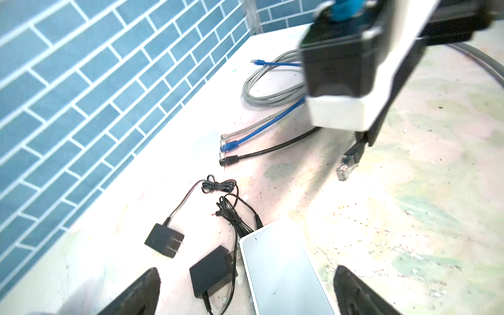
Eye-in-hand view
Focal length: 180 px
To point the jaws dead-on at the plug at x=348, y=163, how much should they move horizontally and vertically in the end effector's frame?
Move 9.7 centimeters to the right and 2.1 centimeters up to align with the plug at x=348, y=163.
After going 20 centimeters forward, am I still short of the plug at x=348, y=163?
No
